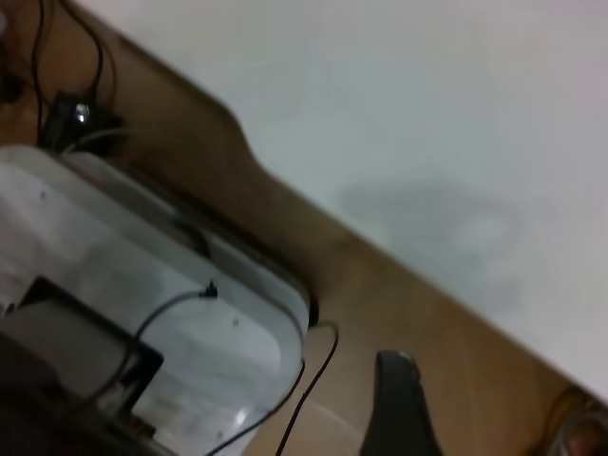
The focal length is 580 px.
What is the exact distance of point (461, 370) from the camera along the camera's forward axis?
1283mm

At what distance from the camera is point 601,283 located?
0.452m

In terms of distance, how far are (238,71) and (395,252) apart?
190mm

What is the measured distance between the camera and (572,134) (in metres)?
0.444

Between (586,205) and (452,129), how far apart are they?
11.8cm

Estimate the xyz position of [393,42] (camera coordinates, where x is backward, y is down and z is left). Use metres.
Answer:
(-0.447, -0.147, -0.073)

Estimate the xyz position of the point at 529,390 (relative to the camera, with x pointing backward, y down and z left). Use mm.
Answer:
(-1274, 346, -504)

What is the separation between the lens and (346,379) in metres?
1.315

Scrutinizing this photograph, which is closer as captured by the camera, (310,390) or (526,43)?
(526,43)

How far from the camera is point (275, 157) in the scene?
0.463 meters

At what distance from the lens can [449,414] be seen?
1.300 m

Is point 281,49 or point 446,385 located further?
point 446,385

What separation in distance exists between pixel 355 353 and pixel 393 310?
0.133 metres

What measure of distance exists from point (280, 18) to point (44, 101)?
103.2 cm

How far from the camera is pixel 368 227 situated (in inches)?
18.19

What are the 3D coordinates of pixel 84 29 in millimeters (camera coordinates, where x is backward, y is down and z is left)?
(-1286, -448, 473)

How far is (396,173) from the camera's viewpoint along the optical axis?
1.498 ft

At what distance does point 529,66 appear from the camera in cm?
44.1

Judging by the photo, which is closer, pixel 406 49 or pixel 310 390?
pixel 406 49

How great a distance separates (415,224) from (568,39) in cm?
17.8

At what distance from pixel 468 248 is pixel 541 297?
0.223ft
